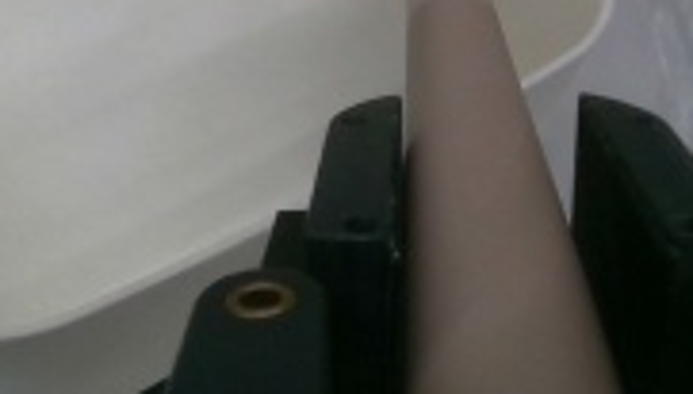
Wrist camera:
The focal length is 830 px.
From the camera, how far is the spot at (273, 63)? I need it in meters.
0.316
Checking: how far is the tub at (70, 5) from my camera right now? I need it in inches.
12.8
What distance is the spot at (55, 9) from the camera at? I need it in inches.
12.7
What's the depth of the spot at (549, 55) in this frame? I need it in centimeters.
25.4
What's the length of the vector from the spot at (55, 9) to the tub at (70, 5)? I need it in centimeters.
0.6
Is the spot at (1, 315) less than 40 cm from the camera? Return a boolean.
true
